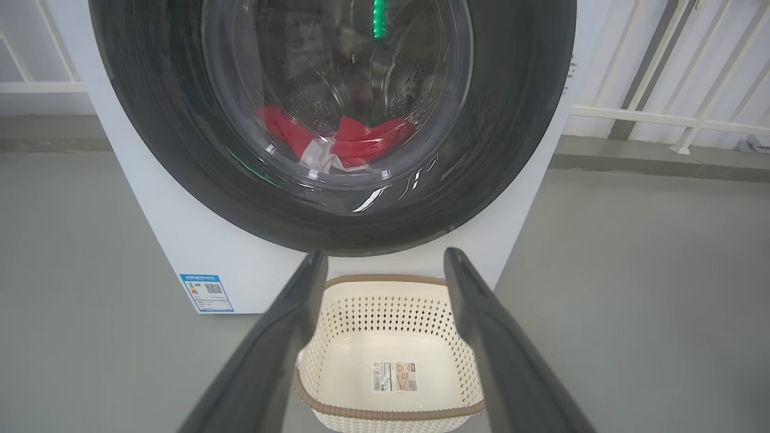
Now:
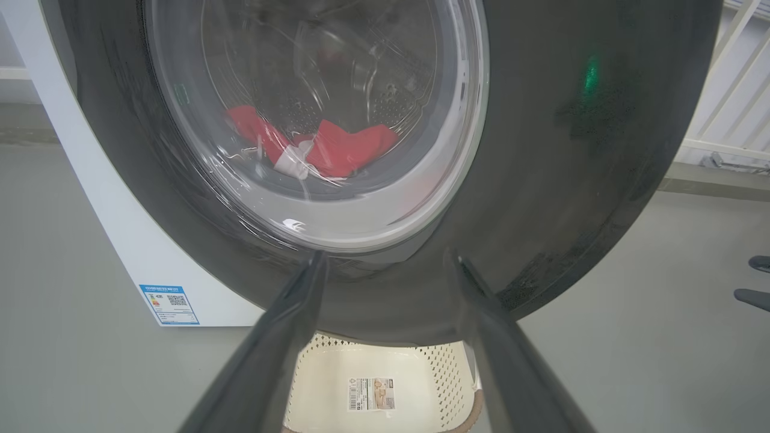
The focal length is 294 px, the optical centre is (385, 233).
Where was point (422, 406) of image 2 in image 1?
[444, 389]
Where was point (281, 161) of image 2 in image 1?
[305, 156]
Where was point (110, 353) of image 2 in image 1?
[155, 338]
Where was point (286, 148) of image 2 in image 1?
[310, 143]
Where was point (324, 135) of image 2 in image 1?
[345, 130]
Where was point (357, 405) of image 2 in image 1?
[381, 387]
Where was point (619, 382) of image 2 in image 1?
[645, 370]
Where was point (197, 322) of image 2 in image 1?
[232, 309]
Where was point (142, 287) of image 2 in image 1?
[182, 276]
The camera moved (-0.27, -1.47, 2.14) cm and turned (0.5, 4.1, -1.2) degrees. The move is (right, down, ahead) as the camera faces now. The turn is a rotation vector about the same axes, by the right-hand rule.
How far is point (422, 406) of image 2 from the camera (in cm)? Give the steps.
In image 1: (444, 389)
Lens distortion: small
Corrected for the turn = (444, 389) rotated by (-0.5, -4.1, 1.2) degrees = (419, 391)
Shift in y = 391 - 406 = -15 px
Pixels from centre = 391 - 233 = 158 px
Depth = (focal length · move down - pixels from centre · move ahead) / shift = (294 · (-1.47) - 158 · 2.14) / (-15) = (-432.18 - 338.12) / (-15) = -770.3 / (-15) = 51.4 cm
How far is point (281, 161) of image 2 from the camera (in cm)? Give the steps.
In image 1: (305, 156)
Lens distortion: small
Corrected for the turn = (305, 156) rotated by (-0.5, -4.1, 1.2) degrees = (284, 155)
Shift in y = 155 - 161 = -6 px, too small to triangulate
Depth by eye ≈ 40.5 cm
